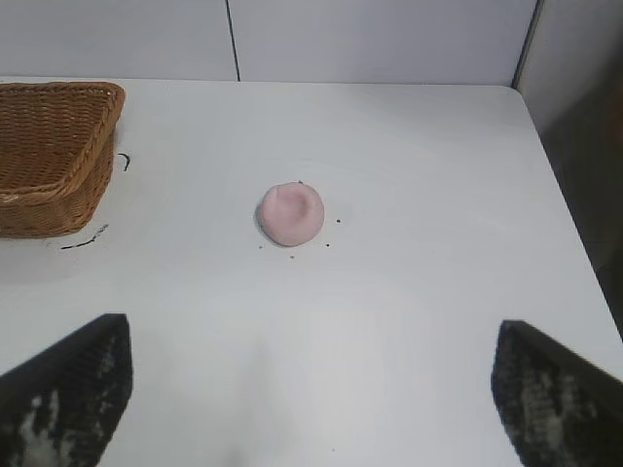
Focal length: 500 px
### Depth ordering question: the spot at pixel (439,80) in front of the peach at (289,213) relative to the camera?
no

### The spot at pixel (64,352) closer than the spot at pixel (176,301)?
yes

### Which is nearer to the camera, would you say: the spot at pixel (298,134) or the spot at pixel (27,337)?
the spot at pixel (27,337)

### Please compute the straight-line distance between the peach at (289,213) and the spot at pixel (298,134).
about 16.3 cm

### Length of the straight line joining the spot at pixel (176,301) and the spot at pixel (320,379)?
about 14.5 cm

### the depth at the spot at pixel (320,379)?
about 38.1 cm

